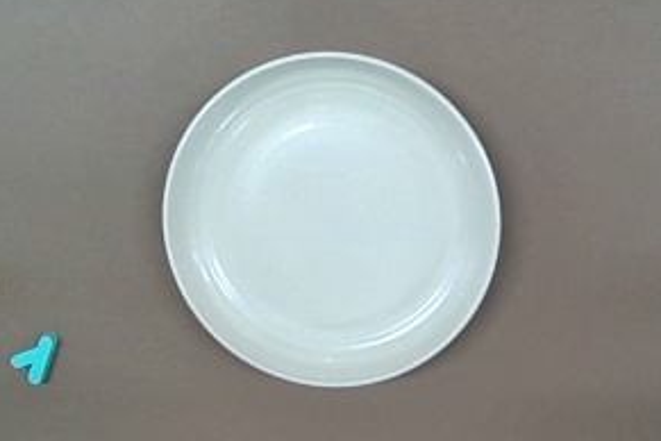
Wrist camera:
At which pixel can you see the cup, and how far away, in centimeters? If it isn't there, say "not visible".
not visible

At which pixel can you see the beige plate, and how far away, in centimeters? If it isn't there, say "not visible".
(335,219), 53.7 cm

